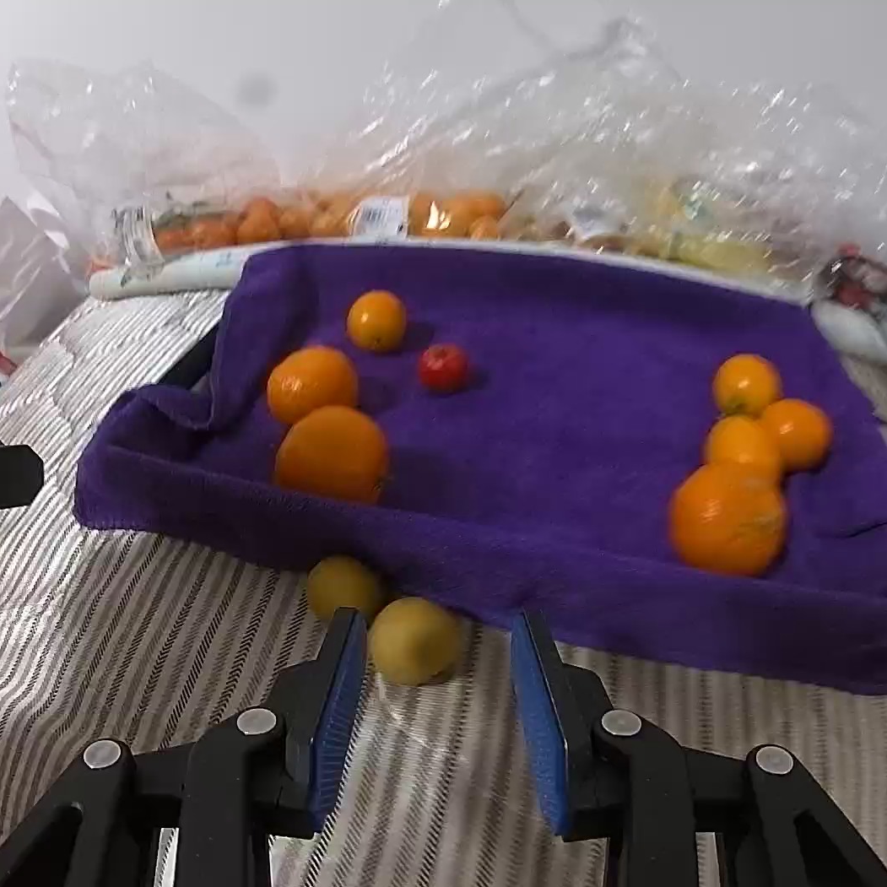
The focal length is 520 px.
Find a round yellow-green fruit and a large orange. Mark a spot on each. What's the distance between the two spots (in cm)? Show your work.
Round yellow-green fruit: at (417, 646), depth ≈ 14.8 cm
Large orange: at (337, 456), depth ≈ 17.4 cm
Difference across the image ≈ 6.4 cm
Depth difference = 17.4 − 14.8 = 2.6 cm
Straight-line distance = √(difference across the image² + depth difference²) = √(6.4² + 2.6²) = 6.9 cm
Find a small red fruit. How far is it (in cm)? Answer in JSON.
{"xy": [445, 372], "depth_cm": 23.6}
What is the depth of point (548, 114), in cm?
31.1
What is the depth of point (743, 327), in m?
0.25
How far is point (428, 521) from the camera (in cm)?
15.4
